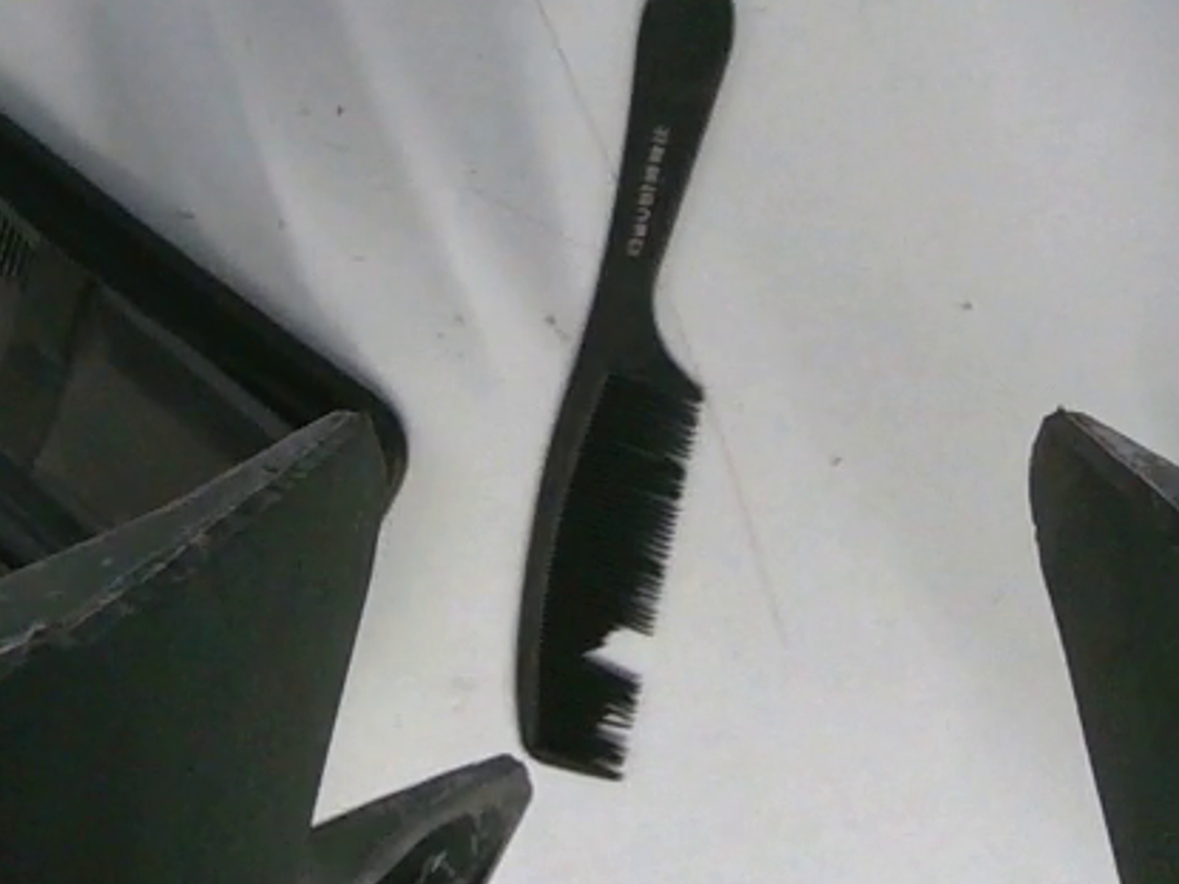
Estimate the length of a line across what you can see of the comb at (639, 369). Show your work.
True size ≈ 2.9 cm
Edges: (576, 355), (693, 381)
Apparent size = √((693 − 576)² + (381 − 355)²) = 120 px
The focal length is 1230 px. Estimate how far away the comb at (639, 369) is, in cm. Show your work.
Depth = focal length × true size ÷ apparent size = 1230 × 2.9 ÷ 120 = 29.7 cm
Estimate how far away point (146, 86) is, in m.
0.317
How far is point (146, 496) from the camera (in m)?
0.341
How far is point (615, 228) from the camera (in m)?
0.280
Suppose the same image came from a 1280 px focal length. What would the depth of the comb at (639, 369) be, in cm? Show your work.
Depth = focal length × true size ÷ apparent size = 1280 × 2.9 ÷ 120 = 30.9 cm
